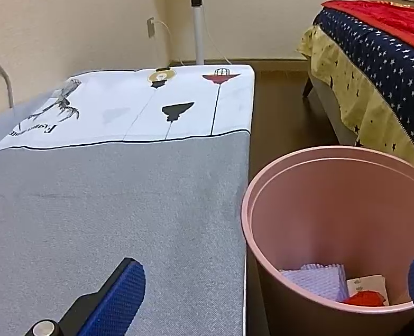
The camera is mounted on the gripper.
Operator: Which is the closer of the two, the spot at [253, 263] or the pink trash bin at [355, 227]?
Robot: the spot at [253, 263]
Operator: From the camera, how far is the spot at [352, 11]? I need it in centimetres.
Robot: 75.1 centimetres
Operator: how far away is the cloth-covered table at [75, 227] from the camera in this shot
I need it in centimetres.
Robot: 33.0 centimetres
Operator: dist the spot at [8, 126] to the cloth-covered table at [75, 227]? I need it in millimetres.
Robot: 385 millimetres
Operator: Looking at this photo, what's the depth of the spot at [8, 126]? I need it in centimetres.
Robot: 57.0 centimetres
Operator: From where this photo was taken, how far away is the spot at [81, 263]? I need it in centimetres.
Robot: 28.7 centimetres
